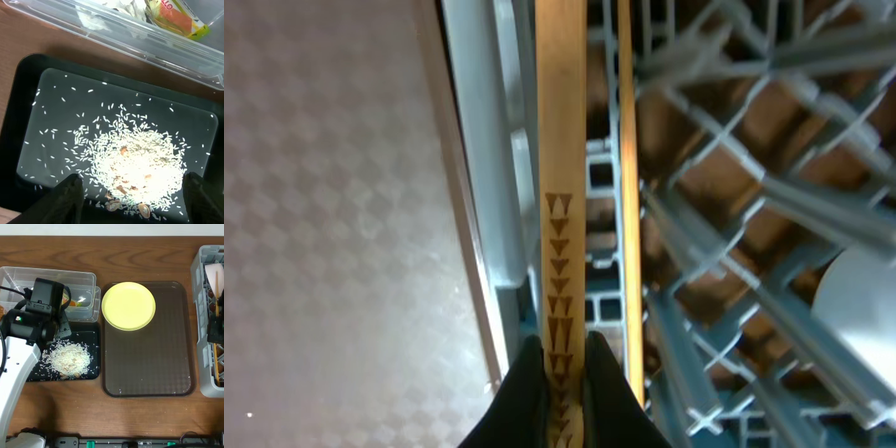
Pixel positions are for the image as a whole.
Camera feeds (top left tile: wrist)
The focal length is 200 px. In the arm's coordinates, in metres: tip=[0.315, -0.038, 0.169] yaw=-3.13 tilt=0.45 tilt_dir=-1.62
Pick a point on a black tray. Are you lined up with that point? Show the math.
Black tray: at (9, 155)
Where the gripper would land: (126, 136)
Gap right in the image ≈ -0.149 m
Gap up in the image ≈ -0.023 m
Image right, in the arm's axes = (cos(yaw), sin(yaw)) = (cos(-3.13), sin(-3.13)) = (-1.000, -0.012)
Image up, in the arm's axes = (-sin(yaw), cos(yaw)) = (0.012, -1.000)
Move = gap right × image right + gap up × image up = -0.149 × (-1.000, -0.012) + (-0.023) × (0.012, -1.000) = (0.149, 0.025) m
New position = tip + move = (0.315, -0.038) + (0.149, 0.025) = (0.464, -0.013) m
Length of the move = √(0.149² + 0.025²) = 0.151 m
Lined up (within 0.02 m)? 0.151 ≥ 0.02, so no
